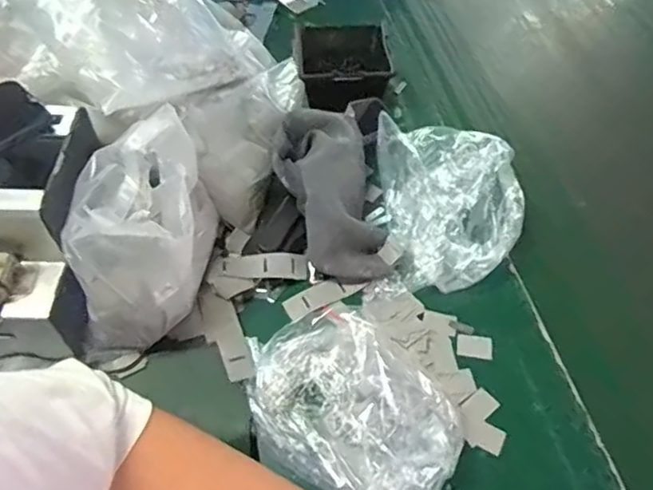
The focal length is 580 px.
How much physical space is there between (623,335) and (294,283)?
3.255 ft

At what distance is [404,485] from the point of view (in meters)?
0.45

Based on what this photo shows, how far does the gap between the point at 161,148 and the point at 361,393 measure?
0.889ft

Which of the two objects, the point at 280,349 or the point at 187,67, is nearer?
the point at 280,349

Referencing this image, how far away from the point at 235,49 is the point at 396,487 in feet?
1.57

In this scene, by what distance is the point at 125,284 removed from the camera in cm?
48.9

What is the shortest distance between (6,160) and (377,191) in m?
0.37

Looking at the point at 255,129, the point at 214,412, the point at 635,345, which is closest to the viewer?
the point at 214,412

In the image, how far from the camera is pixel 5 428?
29.3cm

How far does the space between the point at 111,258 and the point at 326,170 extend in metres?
0.22

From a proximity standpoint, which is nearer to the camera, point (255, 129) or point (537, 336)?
point (537, 336)

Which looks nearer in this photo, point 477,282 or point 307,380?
point 307,380

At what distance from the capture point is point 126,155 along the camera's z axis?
1.588 feet

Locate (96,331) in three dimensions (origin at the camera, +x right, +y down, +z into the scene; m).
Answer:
(-0.209, 0.079, 0.531)

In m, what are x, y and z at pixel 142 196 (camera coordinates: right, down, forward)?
(-0.154, -0.040, 0.488)

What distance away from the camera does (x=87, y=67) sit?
51.3cm

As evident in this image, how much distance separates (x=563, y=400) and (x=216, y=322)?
0.33 meters

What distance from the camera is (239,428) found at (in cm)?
49.6

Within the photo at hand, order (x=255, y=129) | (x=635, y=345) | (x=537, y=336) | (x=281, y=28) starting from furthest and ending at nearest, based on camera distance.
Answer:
(x=635, y=345)
(x=281, y=28)
(x=255, y=129)
(x=537, y=336)

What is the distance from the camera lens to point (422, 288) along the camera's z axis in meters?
0.58

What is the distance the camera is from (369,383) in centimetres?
50.2

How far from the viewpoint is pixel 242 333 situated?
555 mm

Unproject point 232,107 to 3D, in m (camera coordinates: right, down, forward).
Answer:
(-0.099, -0.145, 0.616)
